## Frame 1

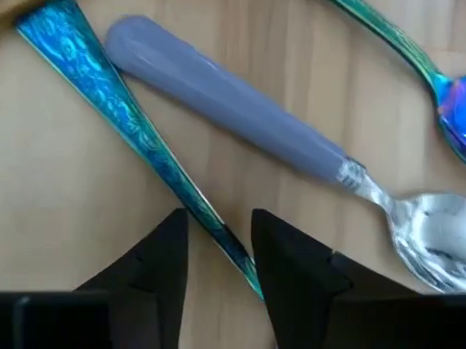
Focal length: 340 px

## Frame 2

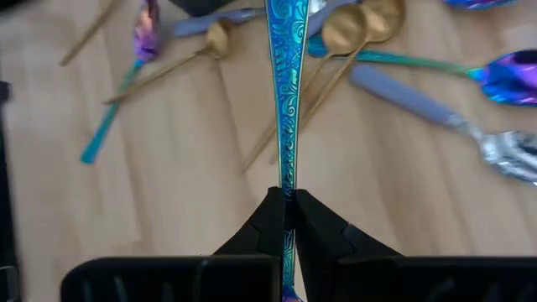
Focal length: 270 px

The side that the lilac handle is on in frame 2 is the right.
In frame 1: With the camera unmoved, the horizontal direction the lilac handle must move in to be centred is right.
